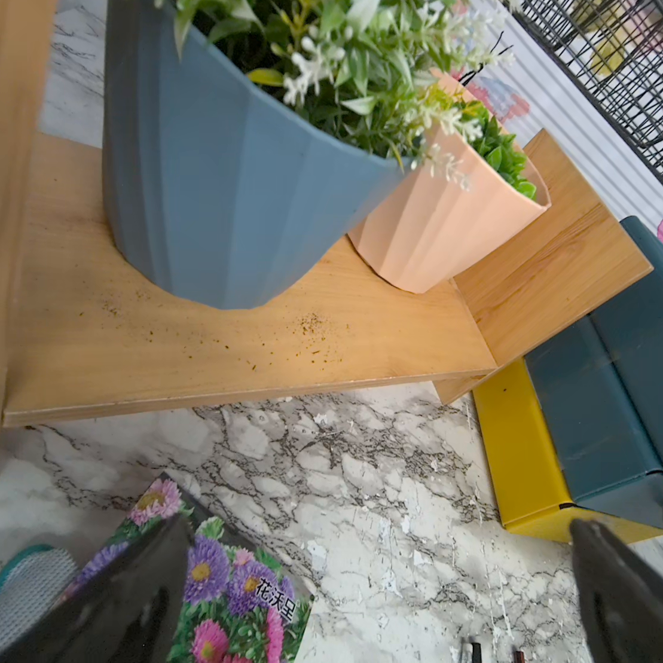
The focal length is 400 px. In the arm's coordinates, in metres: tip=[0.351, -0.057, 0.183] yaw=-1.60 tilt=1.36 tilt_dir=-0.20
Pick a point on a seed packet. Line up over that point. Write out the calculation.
Seed packet: at (232, 592)
Going straight down, the gripper lands at: (157, 659)
Gap right in the image ≈ 0.022 m
Gap up in the image ≈ 0.025 m
Image right, in the arm's axes = (cos(yaw), sin(yaw)) = (cos(-1.60), sin(-1.60)) = (-0.029, -1.000)
Image up, in the arm's axes = (-sin(yaw), cos(yaw)) = (1.000, -0.029)
Move = gap right * image right + gap up * image up = 0.022 * (-0.029, -1.000) + 0.025 * (1.000, -0.029) = (0.024, -0.023) m
Goal = tip + move = (0.351, -0.057) + (0.024, -0.023) = (0.375, -0.080) m
Length of the move = sqrt(0.024^2 + (-0.023)^2) = 0.033 m
Lined up before moving (within 0.02 m)? 0.033 >= 0.02, so no
